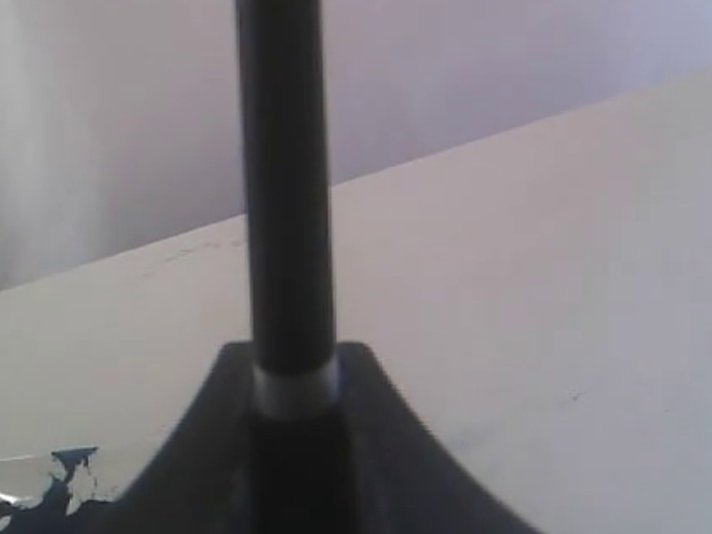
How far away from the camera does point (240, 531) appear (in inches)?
3.48

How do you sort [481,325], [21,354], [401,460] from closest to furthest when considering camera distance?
1. [401,460]
2. [481,325]
3. [21,354]

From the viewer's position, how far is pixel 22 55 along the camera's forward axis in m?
0.61

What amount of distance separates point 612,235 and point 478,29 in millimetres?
213

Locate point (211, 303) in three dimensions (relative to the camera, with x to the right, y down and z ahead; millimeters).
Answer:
(-96, 25, 556)

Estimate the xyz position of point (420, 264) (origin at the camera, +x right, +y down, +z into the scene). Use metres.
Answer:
(0.039, -0.002, 0.520)

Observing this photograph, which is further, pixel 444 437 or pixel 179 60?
pixel 179 60

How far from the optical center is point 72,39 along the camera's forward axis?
0.60 m

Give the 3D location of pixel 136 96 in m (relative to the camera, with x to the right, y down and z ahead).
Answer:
(-0.170, -0.132, 0.630)

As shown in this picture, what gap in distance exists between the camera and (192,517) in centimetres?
8.0

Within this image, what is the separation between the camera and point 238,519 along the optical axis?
0.09 meters

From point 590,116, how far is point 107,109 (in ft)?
1.18

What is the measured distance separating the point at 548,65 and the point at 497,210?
16.5cm

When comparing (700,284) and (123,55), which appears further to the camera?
(123,55)

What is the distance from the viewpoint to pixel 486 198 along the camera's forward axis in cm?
55.3

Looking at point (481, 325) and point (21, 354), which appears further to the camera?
point (21, 354)

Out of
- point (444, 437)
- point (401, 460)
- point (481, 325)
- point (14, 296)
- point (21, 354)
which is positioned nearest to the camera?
point (401, 460)

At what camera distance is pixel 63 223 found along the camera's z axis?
701 mm

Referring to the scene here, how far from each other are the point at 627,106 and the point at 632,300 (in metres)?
0.20

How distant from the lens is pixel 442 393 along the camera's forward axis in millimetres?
432

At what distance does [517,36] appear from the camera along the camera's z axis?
626 millimetres

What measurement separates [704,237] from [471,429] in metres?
0.17

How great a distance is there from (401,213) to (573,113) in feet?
0.48
